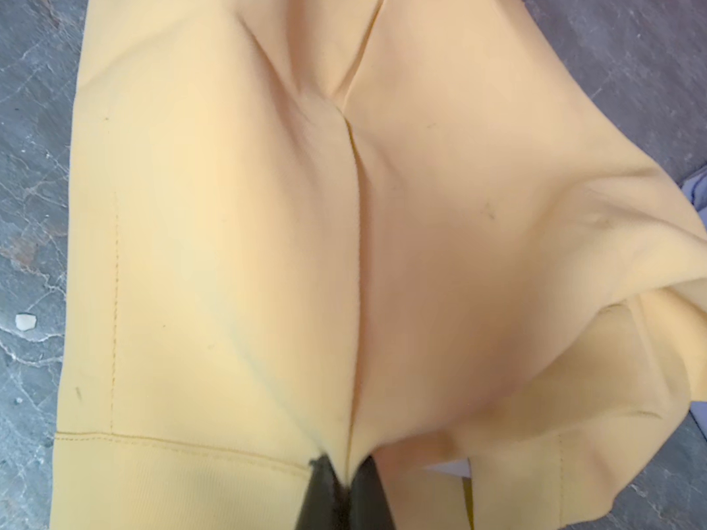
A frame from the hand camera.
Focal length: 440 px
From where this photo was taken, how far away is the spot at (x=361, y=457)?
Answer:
9.5 cm
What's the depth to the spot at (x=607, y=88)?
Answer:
31.5 cm
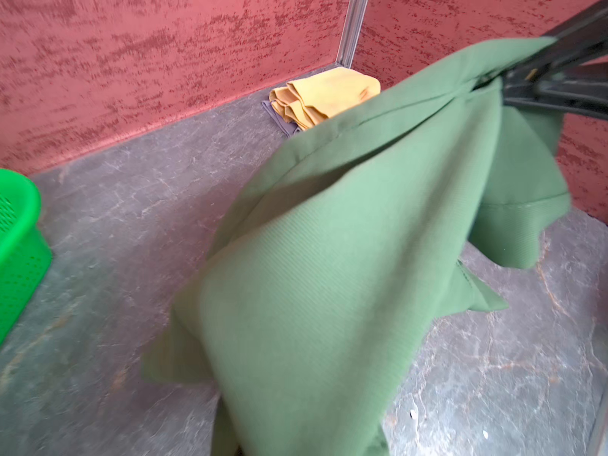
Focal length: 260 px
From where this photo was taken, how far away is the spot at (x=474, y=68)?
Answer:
10.9 cm
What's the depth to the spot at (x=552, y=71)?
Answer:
11.8 cm
